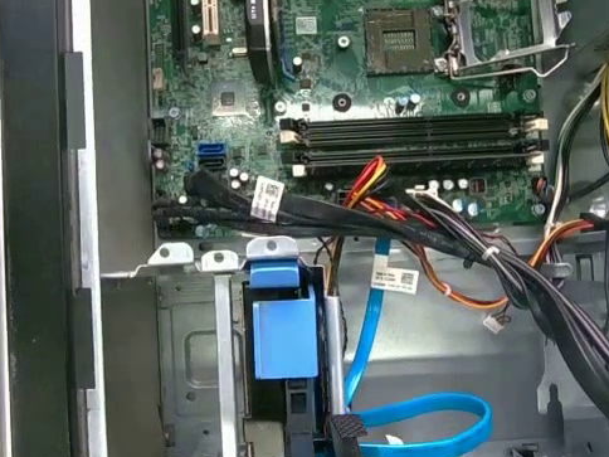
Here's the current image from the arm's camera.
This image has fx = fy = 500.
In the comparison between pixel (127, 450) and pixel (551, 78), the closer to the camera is pixel (127, 450).
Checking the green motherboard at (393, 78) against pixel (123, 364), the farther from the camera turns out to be the green motherboard at (393, 78).
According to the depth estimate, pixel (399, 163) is 0.291 meters from the camera.
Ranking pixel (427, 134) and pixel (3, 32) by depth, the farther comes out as pixel (427, 134).
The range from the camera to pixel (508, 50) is 0.319 meters.
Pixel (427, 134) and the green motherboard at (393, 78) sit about 0.043 meters from each other.
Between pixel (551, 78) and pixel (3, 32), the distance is 0.313 meters.
